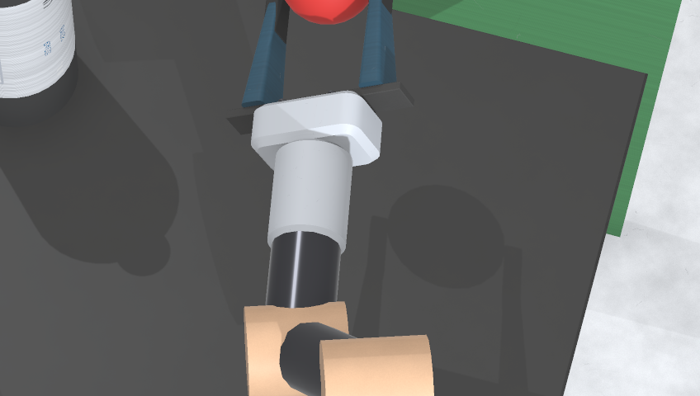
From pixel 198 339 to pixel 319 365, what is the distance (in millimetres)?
298

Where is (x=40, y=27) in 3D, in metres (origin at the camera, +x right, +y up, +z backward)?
(-0.207, 0.114, -1.808)

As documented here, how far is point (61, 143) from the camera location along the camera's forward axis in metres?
1.901

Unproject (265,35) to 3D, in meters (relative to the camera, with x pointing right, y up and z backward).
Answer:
(-0.054, 0.105, -1.734)

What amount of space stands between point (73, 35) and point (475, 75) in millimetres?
291

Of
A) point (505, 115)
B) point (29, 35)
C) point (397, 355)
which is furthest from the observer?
point (505, 115)

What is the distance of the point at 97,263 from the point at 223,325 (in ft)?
0.323

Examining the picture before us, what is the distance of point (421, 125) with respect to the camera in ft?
6.295

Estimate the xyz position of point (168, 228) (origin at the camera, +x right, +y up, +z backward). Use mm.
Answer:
(-125, -21, -1872)

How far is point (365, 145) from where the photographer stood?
1.673 meters

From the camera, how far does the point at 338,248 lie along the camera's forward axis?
64.84 inches

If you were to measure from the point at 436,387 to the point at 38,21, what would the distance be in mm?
362

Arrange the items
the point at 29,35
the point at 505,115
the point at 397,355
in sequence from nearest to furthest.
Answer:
the point at 397,355 < the point at 29,35 < the point at 505,115

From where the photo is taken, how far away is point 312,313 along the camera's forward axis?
1605mm

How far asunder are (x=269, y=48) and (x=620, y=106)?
32.0 cm

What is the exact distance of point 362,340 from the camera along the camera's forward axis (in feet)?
4.994

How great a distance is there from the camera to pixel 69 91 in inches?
75.27

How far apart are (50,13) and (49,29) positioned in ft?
0.053

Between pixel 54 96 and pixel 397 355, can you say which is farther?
pixel 54 96

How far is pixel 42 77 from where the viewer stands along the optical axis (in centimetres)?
186.1

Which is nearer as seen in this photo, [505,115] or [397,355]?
[397,355]

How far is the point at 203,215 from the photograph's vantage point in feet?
6.160
